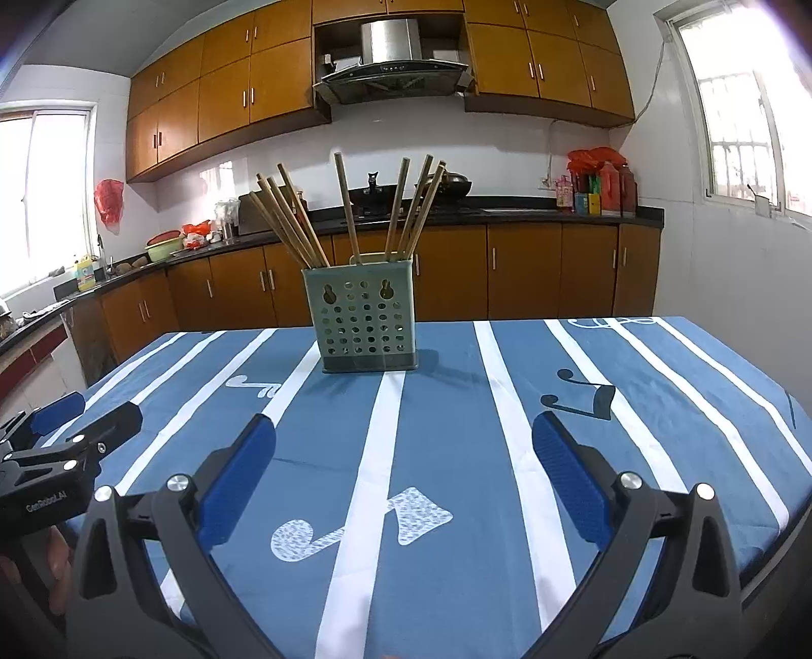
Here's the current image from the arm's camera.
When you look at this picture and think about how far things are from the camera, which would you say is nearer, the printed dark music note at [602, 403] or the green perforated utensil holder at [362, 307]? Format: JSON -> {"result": "printed dark music note"}
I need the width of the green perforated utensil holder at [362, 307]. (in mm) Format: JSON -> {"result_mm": 127}
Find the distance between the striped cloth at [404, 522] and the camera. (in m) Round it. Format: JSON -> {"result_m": 0.20}
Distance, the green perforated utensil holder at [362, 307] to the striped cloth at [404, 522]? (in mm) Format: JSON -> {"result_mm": 248}
